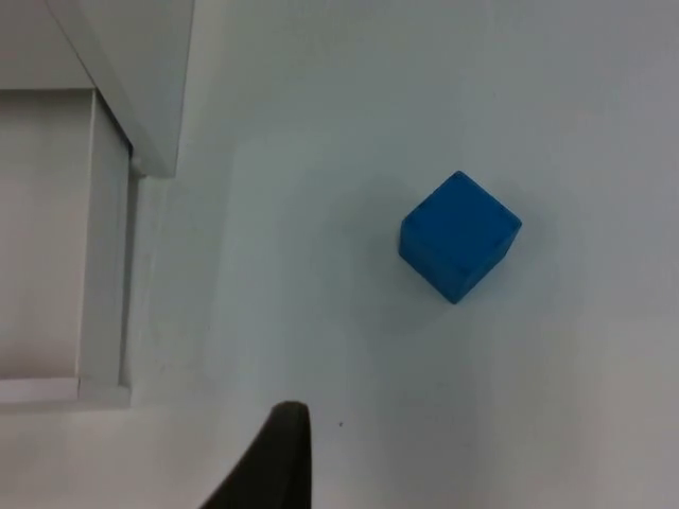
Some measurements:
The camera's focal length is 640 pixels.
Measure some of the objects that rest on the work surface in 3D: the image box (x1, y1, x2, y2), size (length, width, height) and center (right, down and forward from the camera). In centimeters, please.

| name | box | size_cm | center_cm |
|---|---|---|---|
| blue cube | [399, 172, 522, 303] | [5.2, 5.0, 5.0] | [6.9, -0.5, 38.3] |

